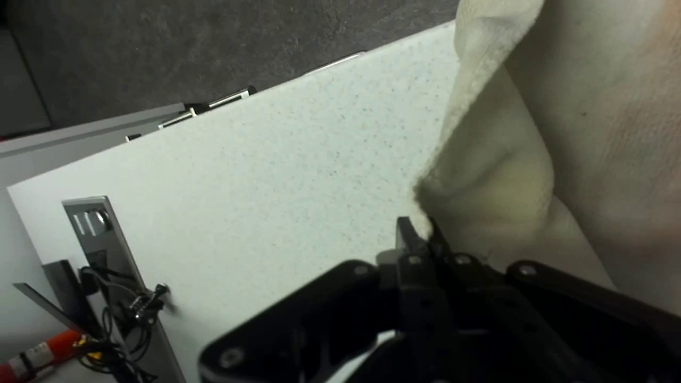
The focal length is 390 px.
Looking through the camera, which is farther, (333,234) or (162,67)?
(162,67)

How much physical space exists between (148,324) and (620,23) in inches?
31.21

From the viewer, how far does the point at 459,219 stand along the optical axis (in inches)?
7.03

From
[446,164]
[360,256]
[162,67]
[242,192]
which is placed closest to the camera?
[446,164]

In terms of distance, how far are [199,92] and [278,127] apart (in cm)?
204.9

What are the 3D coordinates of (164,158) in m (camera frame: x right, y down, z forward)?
(-0.218, -0.042, 0.479)

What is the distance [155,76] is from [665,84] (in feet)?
8.697

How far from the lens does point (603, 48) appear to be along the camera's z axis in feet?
0.531

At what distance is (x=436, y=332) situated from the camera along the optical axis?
8.7 cm

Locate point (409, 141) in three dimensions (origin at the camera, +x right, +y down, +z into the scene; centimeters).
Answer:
(4.2, -3.2, 24.2)

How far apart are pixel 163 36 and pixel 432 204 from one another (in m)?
2.436

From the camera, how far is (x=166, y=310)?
684 mm

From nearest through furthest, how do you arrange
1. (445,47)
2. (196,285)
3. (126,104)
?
(445,47) < (196,285) < (126,104)

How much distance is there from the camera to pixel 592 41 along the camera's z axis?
0.163 metres

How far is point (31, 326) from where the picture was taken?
104.6 cm

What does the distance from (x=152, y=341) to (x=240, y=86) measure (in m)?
1.431

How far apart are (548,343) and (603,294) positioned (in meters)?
0.039

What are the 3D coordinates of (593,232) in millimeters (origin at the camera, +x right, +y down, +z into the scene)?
(121, 19, 189)

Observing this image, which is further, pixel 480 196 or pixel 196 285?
pixel 196 285

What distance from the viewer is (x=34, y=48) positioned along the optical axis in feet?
11.526

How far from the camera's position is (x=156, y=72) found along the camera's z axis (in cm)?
236.1

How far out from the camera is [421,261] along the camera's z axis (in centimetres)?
12.6

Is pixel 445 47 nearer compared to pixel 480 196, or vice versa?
pixel 480 196
